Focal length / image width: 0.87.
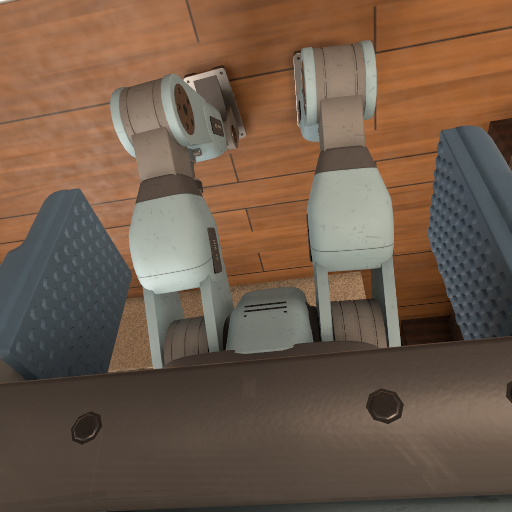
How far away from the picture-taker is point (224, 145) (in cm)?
107.5

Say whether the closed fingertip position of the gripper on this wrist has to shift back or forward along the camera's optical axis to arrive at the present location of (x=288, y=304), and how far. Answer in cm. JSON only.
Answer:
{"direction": "forward", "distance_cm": 63.0}

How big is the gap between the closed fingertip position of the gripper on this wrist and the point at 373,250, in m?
0.621

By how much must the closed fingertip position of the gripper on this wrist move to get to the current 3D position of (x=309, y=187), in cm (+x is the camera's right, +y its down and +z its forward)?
(18.4, -22.5, 143.0)

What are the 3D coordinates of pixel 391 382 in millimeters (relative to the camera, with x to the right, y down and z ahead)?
(19, 18, 62)

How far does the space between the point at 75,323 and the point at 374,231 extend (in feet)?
2.111

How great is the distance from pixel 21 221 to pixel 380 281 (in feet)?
4.736

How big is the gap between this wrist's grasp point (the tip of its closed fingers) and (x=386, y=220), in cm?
61.8

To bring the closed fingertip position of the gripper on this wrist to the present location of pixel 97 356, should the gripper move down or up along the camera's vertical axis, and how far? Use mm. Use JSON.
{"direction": "down", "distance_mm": 40}

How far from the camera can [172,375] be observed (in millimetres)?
70

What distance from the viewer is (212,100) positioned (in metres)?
1.279

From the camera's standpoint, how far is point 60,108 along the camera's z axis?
4.420 feet

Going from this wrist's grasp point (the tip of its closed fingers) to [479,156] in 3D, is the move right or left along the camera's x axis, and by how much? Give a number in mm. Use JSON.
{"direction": "right", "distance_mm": 47}

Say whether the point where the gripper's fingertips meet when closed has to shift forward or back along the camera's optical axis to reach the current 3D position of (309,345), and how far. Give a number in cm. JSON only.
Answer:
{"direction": "forward", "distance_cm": 55.0}

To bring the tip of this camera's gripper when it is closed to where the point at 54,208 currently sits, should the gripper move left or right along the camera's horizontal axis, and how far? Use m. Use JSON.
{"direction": "left", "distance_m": 0.055}

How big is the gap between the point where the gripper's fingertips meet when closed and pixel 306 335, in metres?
0.610

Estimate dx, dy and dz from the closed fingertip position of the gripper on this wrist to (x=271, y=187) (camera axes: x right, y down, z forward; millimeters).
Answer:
(52, -225, 1431)

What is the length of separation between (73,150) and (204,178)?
0.429 m

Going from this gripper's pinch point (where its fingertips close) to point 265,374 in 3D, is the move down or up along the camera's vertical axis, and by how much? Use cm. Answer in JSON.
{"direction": "down", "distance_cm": 3.0}

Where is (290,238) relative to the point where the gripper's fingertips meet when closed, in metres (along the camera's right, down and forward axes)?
(0.132, -0.055, 1.616)
